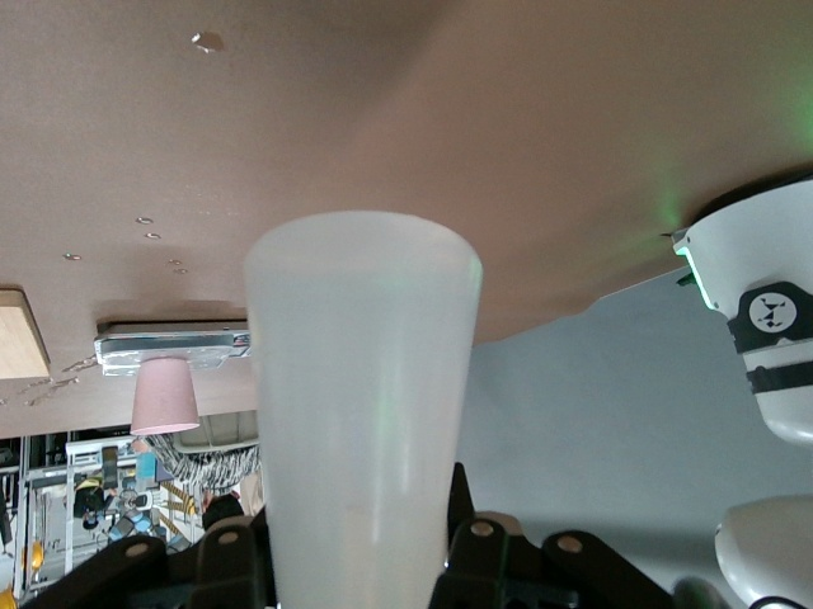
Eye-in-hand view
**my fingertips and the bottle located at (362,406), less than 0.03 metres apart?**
no

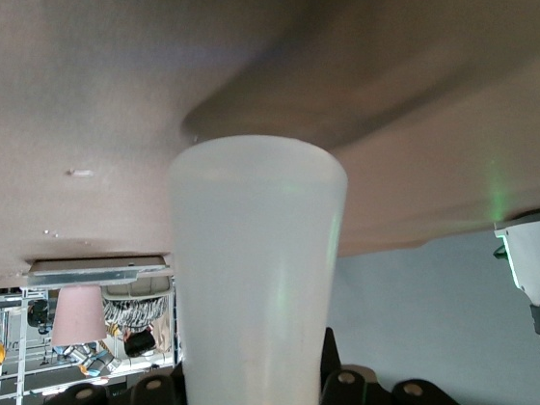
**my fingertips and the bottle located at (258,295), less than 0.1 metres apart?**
yes

